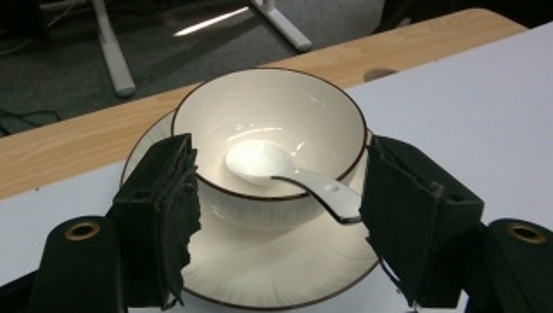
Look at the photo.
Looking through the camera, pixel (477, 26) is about 50 cm away.
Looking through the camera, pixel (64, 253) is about 6 cm away.
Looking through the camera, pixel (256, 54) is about 154 cm away.
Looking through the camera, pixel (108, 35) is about 147 cm away.
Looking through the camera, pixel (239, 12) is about 178 cm away.
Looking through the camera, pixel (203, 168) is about 24 cm away.
